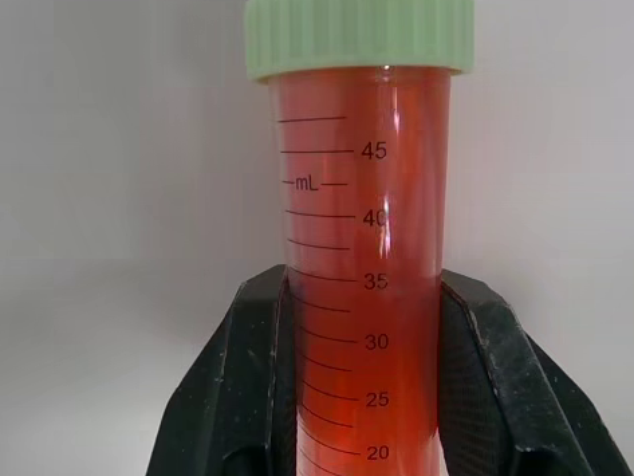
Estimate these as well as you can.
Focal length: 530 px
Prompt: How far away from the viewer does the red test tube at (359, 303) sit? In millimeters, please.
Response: 80

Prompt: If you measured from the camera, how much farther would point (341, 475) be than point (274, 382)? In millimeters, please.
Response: 22

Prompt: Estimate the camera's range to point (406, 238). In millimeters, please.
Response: 78

